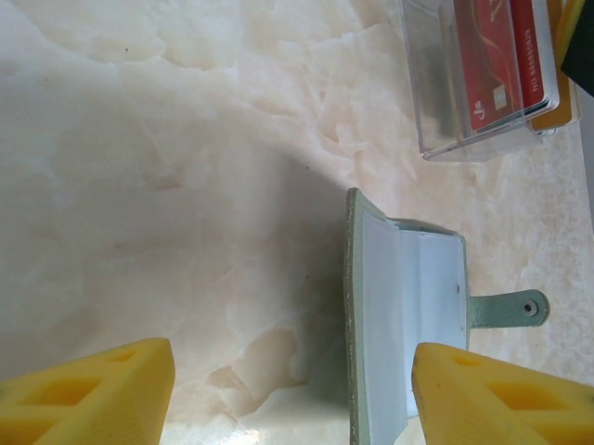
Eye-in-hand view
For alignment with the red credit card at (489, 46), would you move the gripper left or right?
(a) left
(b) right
(b)
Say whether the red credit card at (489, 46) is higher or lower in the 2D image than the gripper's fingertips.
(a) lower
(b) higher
(b)
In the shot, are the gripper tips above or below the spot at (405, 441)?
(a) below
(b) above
(b)
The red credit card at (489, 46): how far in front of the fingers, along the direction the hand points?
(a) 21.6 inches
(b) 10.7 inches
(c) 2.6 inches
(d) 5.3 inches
(d)
